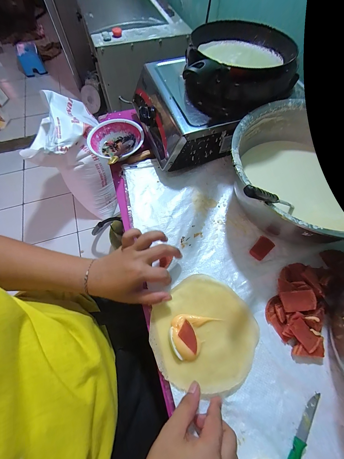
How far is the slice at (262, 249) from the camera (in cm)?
38.1
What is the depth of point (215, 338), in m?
0.309
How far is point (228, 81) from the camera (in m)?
0.376
